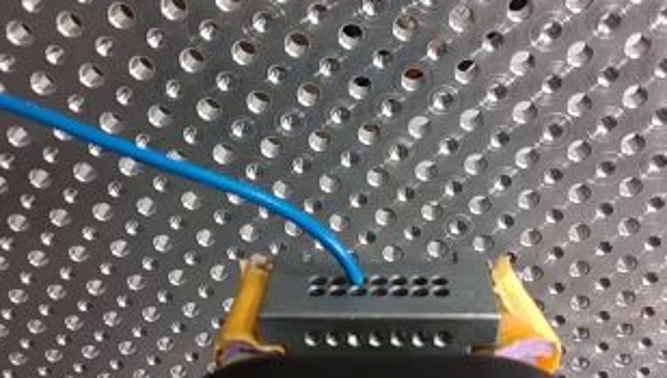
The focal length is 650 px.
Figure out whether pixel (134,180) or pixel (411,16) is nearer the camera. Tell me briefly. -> Going with pixel (411,16).
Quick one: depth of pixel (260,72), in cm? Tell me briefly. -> Looks like 24.6 centimeters.
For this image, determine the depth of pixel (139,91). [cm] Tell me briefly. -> 25.5 centimeters, roughly.
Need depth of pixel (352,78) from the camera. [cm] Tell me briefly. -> About 24.4 centimeters from the camera.
